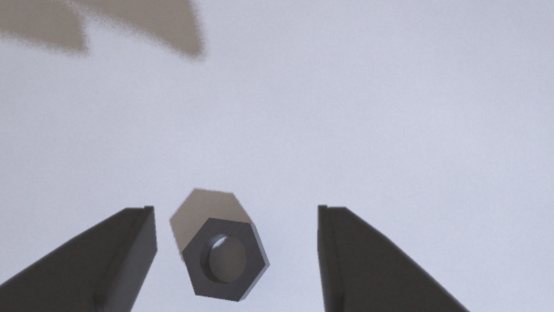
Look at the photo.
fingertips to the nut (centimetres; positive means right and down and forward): -2, 5, 6
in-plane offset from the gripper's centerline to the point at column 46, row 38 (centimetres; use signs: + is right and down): -9, -2
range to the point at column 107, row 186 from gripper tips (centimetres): 11
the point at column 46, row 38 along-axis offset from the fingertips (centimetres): 12
